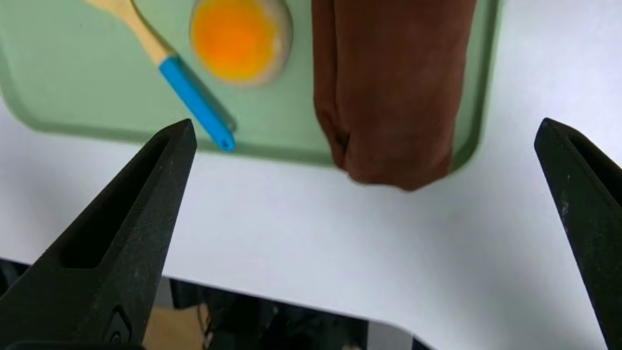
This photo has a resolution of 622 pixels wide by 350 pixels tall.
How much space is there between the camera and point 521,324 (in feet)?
1.080

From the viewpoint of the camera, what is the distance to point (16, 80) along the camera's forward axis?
37.7 centimetres

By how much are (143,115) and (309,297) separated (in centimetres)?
20.2

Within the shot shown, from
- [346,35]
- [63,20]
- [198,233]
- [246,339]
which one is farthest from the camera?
[246,339]

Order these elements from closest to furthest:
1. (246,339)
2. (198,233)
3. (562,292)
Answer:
(562,292)
(198,233)
(246,339)

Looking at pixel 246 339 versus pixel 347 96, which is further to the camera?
pixel 246 339

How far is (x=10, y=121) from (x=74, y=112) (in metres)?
0.081

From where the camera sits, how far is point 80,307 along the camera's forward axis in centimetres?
6.7

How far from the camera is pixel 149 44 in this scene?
0.309 metres

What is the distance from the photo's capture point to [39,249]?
473 millimetres

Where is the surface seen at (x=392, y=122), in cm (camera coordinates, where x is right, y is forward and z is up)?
(4.3, 23.4, 2.8)

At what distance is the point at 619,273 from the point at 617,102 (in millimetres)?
212

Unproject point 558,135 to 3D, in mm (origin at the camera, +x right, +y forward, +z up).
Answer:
(59, 104, 10)

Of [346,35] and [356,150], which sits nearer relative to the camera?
[346,35]

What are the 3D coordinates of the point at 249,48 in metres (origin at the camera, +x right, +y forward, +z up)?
(-0.037, 0.266, 0.076)

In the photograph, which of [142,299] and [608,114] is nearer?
[142,299]

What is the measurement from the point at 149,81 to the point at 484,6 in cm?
23.9

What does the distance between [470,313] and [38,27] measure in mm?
401

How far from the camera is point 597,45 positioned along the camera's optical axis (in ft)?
0.772

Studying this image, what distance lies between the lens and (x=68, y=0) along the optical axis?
0.326 metres

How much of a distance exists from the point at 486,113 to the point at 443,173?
0.151ft

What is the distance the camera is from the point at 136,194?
0.092 metres

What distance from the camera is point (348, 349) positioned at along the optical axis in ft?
1.856
